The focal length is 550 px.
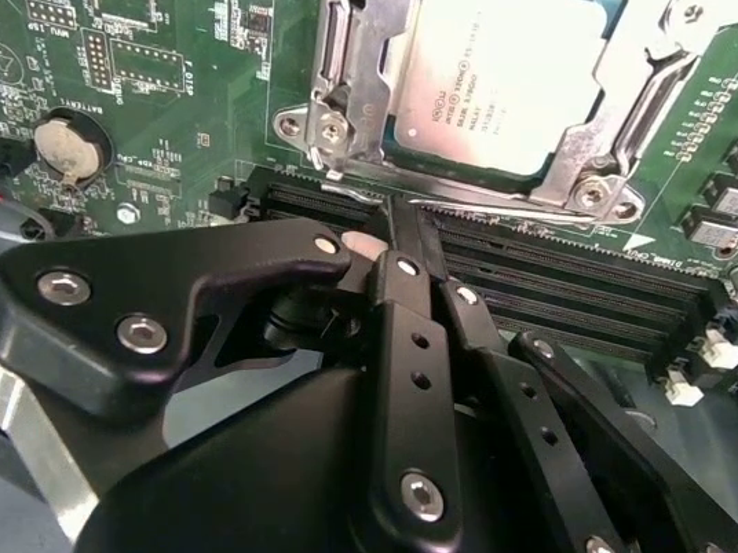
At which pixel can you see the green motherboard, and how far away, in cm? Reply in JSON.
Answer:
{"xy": [175, 14], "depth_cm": 13.4}

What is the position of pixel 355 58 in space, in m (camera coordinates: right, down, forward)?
(-0.003, -0.052, 0.128)

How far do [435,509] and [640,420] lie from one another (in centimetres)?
14.6

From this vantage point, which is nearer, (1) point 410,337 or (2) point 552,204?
(1) point 410,337

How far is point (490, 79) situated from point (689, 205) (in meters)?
0.068

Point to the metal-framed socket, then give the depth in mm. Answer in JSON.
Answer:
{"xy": [340, 55], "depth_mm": 129}

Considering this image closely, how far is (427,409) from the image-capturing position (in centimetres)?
7.8

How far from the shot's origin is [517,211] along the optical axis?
0.152m

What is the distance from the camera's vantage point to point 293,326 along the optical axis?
0.109 meters

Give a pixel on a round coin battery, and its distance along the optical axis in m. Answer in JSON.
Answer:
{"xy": [68, 146], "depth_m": 0.160}

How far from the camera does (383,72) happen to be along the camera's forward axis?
0.420 ft

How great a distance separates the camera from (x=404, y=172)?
0.491 feet

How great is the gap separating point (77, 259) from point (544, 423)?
0.248 ft

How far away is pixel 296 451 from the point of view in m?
0.071

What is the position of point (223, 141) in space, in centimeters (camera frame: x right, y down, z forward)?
(-4.2, -4.0, 15.7)

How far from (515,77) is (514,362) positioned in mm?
65

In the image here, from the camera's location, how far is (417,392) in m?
0.081

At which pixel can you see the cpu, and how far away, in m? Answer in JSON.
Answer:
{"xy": [503, 62], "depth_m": 0.121}

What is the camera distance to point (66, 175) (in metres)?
0.167

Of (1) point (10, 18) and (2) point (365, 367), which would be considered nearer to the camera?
(2) point (365, 367)

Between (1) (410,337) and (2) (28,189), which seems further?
(2) (28,189)
